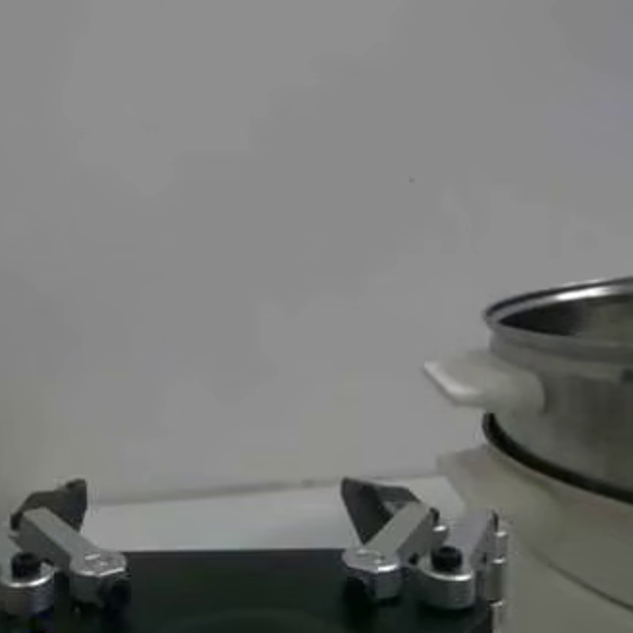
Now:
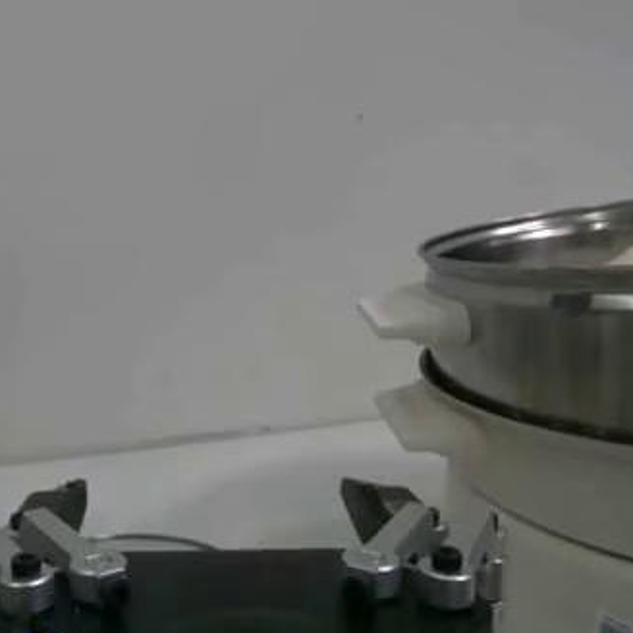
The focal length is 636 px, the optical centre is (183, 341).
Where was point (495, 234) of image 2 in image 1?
[559, 299]
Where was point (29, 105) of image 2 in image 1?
[90, 161]
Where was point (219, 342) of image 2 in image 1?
[264, 394]
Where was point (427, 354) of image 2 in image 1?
[490, 418]
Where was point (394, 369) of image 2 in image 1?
[440, 426]
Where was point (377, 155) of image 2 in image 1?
[426, 216]
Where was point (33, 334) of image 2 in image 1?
[82, 380]
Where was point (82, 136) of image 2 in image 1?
[138, 191]
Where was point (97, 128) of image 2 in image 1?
[153, 184]
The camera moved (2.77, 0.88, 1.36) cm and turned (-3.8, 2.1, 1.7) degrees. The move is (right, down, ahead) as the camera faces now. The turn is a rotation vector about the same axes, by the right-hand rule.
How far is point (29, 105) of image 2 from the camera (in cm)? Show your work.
In image 1: (90, 161)
Lens distortion: small
Corrected for the turn = (90, 161) rotated by (3.8, -2.1, -1.7) degrees = (58, 116)
Disparity in x = 58 - 29 = 29 px
Pixels from centre = 58 - 183 = -125 px
Depth = (focal length * move right - pixels from centre * move ahead) / disparity = (636 * 2.77 - (-125) * 1.36) / 29 = (1761.72 - (-170)) / 29 = 1931.72 / 29 = 66.6 cm
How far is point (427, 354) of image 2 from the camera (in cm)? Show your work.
In image 1: (490, 418)
Lens distortion: small
Corrected for the turn = (490, 418) rotated by (3.8, -2.1, -1.7) degrees = (462, 366)
Disparity in x = 462 - 427 = 35 px
Pixels from centre = 462 - 183 = 279 px
Depth = (focal length * move right - pixels from centre * move ahead) / disparity = (636 * 2.77 - 279 * 1.36) / 35 = (1761.72 - 379.44) / 35 = 1382.28 / 35 = 39.5 cm
